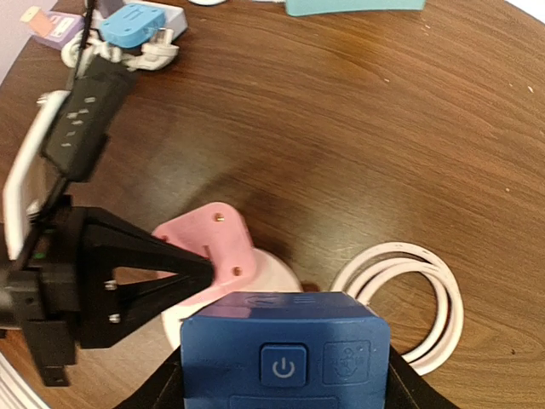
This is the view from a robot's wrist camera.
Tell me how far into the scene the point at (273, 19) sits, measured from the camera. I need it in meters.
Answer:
0.263 m
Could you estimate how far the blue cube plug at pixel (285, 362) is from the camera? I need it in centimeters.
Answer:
7.6 cm
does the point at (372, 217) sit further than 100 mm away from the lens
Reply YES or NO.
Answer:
YES
